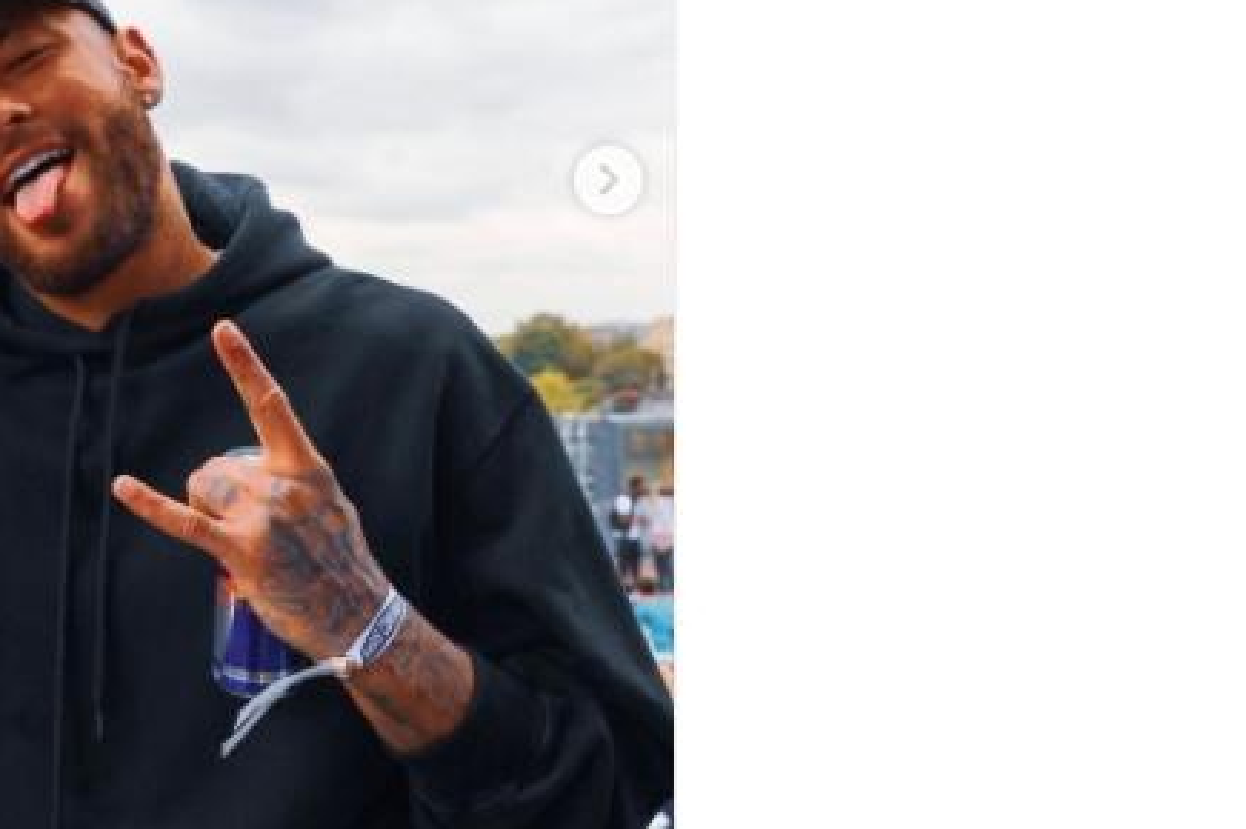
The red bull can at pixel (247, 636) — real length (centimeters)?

about 15.0 cm

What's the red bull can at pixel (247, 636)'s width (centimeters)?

about 5.1 cm

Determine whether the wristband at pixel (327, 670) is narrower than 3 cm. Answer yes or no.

yes

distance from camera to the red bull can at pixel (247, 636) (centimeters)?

about 123.9 cm

